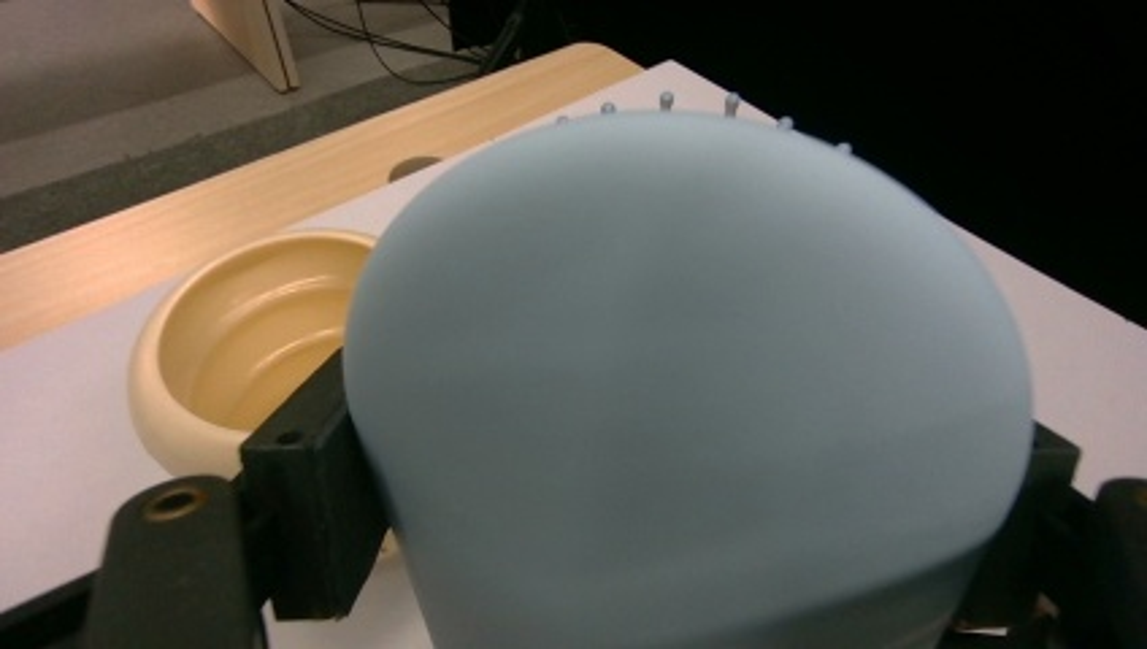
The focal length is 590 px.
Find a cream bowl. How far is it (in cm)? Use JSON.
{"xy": [242, 331], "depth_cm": 21.5}
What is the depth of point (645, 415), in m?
0.063
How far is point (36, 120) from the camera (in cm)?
137.1
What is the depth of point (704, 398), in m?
0.062
